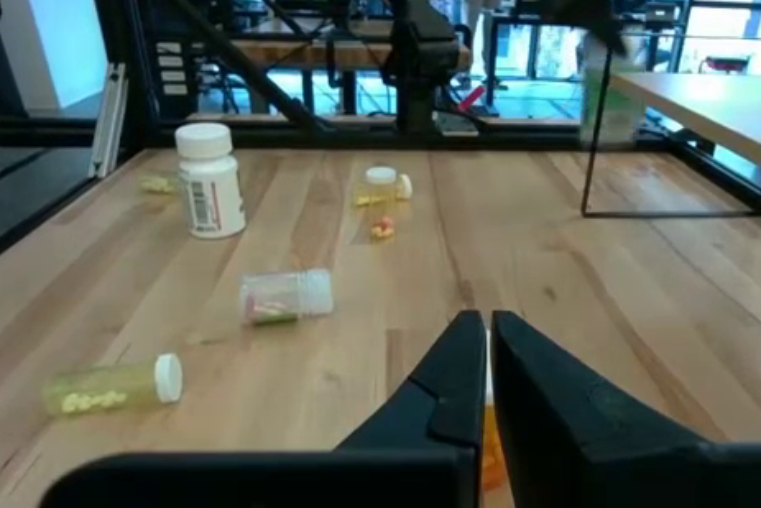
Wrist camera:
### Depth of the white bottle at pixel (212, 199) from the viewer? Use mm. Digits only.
466

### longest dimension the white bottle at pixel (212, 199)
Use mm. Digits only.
101

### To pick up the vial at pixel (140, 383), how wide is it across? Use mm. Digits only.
23

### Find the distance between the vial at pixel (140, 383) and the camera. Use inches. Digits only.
11.4

